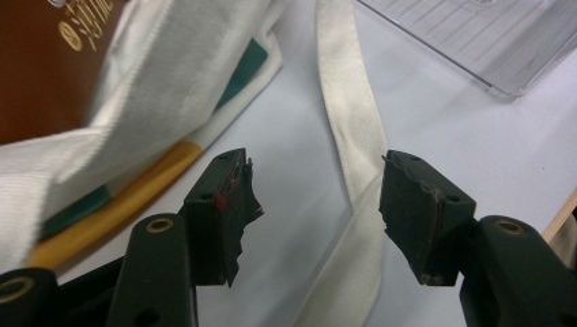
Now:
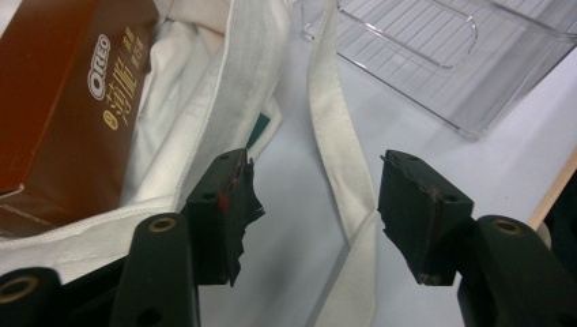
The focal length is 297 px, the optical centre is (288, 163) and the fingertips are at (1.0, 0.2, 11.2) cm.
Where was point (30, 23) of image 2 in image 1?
out of view
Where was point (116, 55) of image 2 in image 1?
out of view
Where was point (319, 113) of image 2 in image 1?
[327, 53]
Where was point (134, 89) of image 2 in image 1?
[108, 13]
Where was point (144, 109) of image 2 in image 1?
[121, 41]
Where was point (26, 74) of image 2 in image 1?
out of view
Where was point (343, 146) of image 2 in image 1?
[353, 94]
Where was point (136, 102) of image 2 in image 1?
[110, 30]
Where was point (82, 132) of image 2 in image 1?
[26, 38]
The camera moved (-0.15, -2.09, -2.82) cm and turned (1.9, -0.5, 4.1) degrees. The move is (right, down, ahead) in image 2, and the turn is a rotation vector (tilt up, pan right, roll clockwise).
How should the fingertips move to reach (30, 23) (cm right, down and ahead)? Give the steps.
In image 1: out of view, so can't triangulate
Depth ≈ 15.4 cm
Right of the camera = (x - centre x) · depth / focal length = (30 - 288) · 15.4 / 297 = -13.4 cm
Down from the camera = (y - centre y) · depth / focal length = (23 - 163) · 15.4 / 297 = -7.3 cm
Offset = (right, down, depth) - fingertips = (-13.4, -7.3, 15.4) - (1.0, 0.2, 11.2) = (-14.4, -7.5, 4.2) cm
Is that point where the fingertips would close? no
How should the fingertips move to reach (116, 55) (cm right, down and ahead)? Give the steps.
In image 1: out of view, so can't triangulate
Depth ≈ 17.2 cm
Right of the camera ≈ -10.1 cm
Down from the camera ≈ -6.4 cm
Offset = (right, down, depth) - fingertips = (-10.1, -6.4, 17.2) - (1.0, 0.2, 11.2) = (-11.1, -6.6, 6.0) cm
Is that point where the fingertips would close? no
